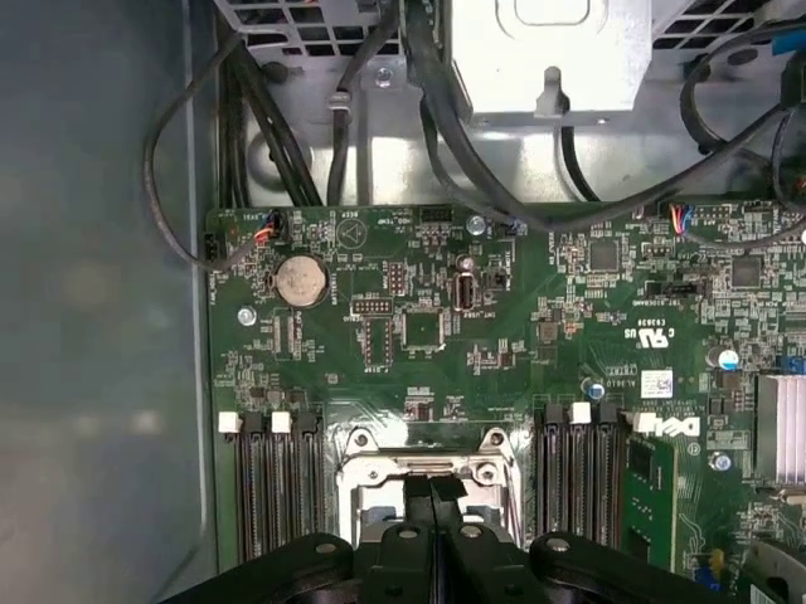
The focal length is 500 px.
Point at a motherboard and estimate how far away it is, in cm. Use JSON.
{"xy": [602, 376], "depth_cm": 20.5}
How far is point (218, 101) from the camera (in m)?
0.215
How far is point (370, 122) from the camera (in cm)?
21.6
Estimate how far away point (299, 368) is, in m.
0.207
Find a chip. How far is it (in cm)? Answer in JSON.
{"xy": [746, 264], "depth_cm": 20.1}
